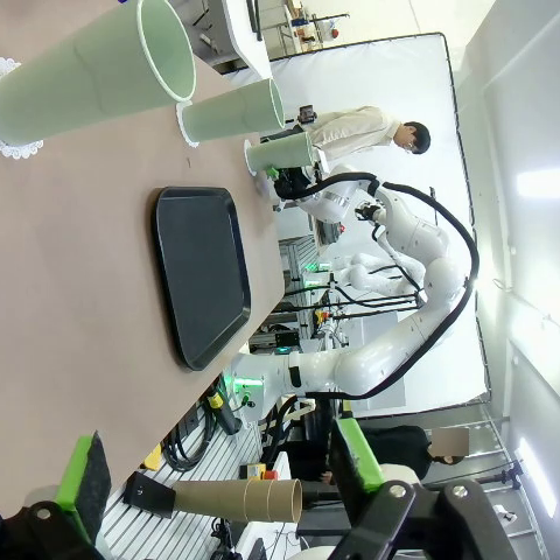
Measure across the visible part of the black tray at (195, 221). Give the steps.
True span: about 28.2 cm
Opposite edges: (188, 188), (218, 354)
Apparent span = sqrt((218 - 188)^2 + (354 - 188)^2) = 169 px
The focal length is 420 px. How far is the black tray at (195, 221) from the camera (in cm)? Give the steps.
Depth = focal length * true span / apparent span = 420 * 28.2 / 169 = 70.1 cm
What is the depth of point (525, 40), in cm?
254.3
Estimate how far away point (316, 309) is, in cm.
269.8
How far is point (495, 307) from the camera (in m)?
4.366
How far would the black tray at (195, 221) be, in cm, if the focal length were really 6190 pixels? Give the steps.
Depth = focal length * true span / apparent span = 6190 * 28.2 / 169 = 1032.9 cm
